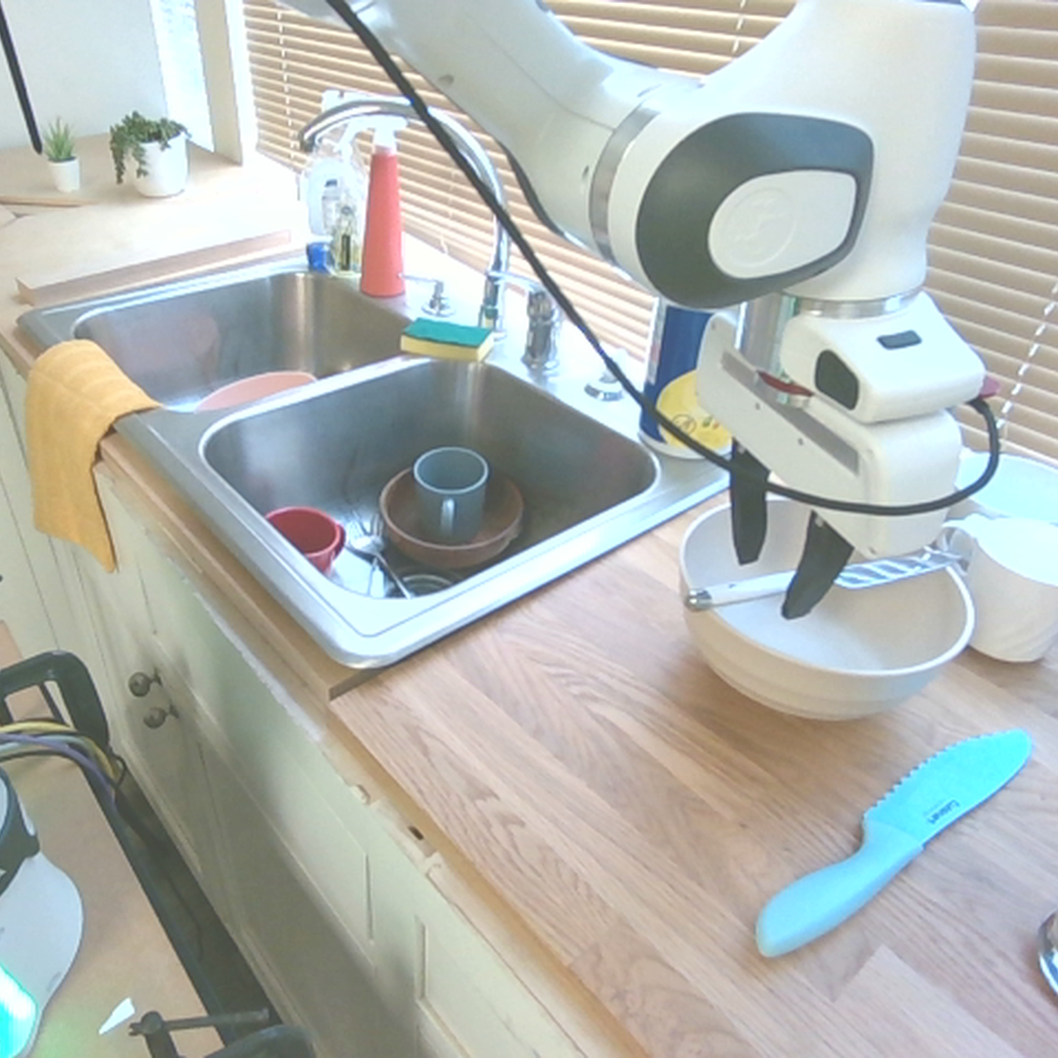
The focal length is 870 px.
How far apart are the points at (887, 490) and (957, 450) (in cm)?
3.8
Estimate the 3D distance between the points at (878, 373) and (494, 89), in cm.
23.1
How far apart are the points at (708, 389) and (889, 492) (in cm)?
17.7
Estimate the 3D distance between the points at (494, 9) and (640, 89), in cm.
7.7
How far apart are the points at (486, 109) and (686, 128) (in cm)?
11.7
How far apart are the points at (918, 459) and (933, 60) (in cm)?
17.4
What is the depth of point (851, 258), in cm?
41.4
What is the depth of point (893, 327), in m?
0.427
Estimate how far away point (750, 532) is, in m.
0.598
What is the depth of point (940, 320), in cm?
43.3
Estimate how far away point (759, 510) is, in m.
0.589
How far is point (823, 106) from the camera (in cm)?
36.7
